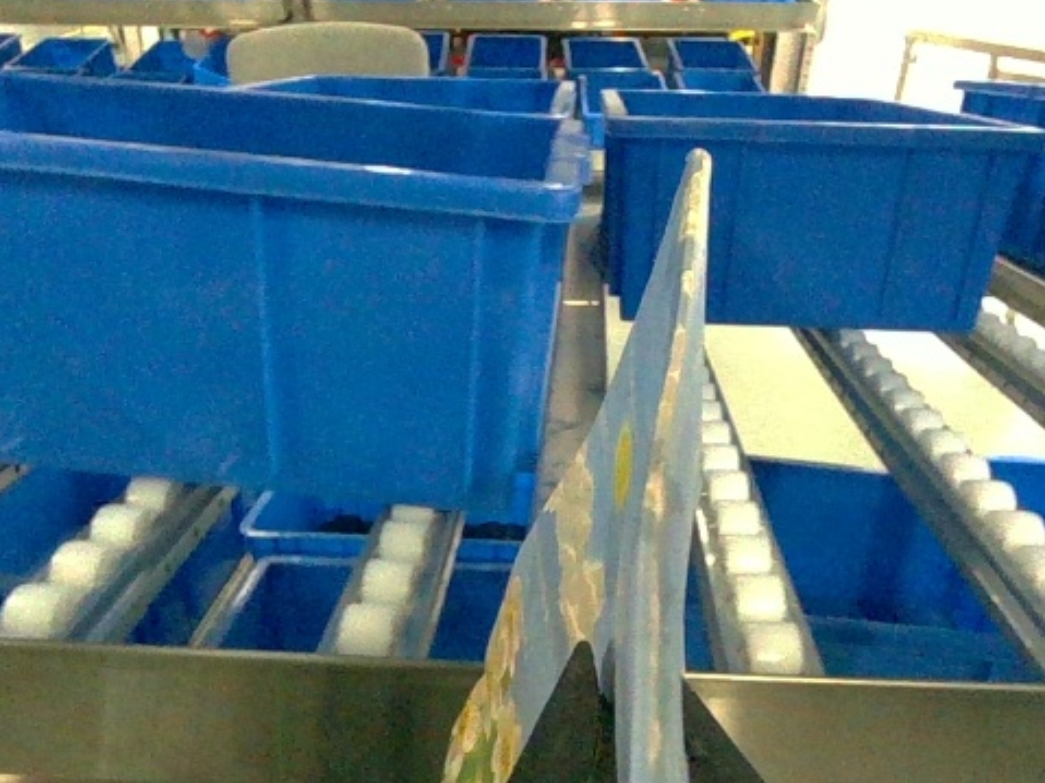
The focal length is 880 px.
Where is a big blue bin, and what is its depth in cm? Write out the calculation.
Position in the image: (891, 249)
Edge pixels: (605, 203), (1004, 220)
Size in pixels = √((1004 − 605)² + (220 − 203)²) = 399 px
True size ≈ 33.3 cm
Distance from the camera = focal length × true size / size in pixels = 880 × 33.3 / 399 = 73.4 cm
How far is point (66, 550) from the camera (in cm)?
42.2
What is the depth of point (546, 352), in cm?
41.9
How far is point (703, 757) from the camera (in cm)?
7.8
